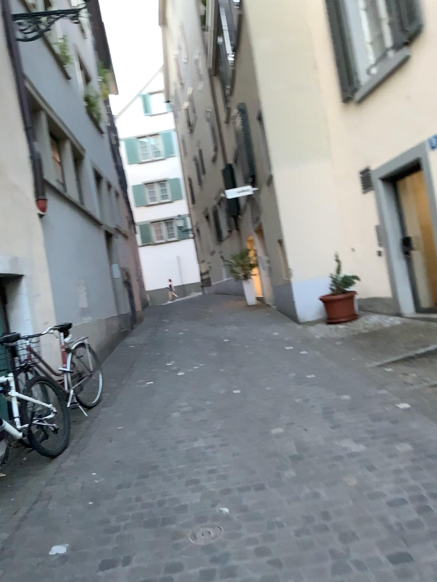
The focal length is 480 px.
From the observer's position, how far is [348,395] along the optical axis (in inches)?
162

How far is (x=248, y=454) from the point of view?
3273mm

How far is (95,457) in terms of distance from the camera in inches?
144

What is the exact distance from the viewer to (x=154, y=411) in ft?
15.1

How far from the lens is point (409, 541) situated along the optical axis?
2135 millimetres

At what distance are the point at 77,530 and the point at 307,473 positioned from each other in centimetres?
134

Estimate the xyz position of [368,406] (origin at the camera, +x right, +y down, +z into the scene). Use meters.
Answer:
(1.19, 0.96, 3.80)

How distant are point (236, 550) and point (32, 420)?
2018 millimetres

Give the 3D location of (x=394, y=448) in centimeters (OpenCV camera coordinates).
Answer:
(111, 102, 304)

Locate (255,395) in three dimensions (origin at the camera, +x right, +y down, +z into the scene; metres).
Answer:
(0.35, 1.05, 4.57)

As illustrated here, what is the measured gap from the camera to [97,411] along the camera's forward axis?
193 inches

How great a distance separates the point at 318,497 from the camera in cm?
259

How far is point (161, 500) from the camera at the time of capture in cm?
283

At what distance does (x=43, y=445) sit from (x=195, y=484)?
4.81 ft

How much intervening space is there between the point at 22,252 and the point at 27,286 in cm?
33

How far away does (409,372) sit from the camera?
176 inches
